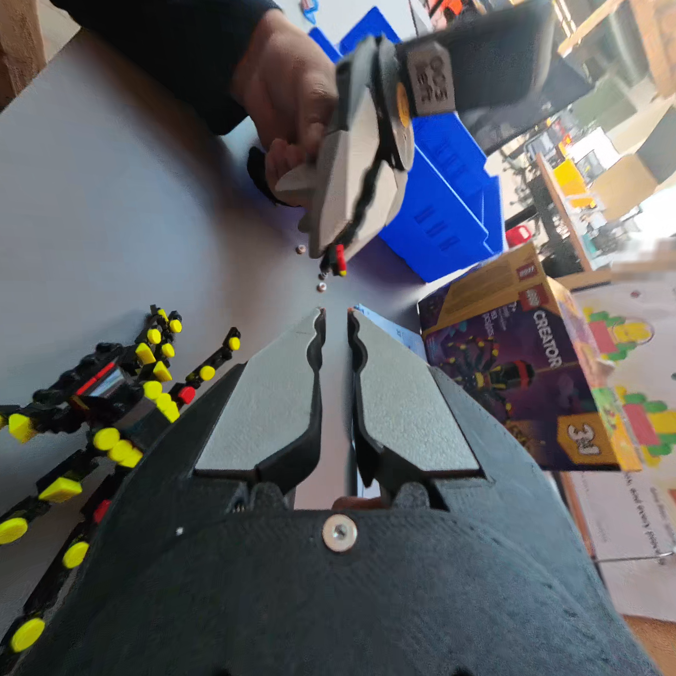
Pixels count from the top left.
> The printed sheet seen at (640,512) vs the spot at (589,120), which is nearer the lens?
printed sheet seen at (640,512)
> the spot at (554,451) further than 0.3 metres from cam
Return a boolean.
False
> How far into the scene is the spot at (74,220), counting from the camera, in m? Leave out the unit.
0.172
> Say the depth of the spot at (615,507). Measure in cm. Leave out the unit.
24.5
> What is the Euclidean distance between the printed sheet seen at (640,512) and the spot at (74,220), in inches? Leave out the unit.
18.6
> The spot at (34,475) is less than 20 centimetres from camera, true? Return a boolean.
True
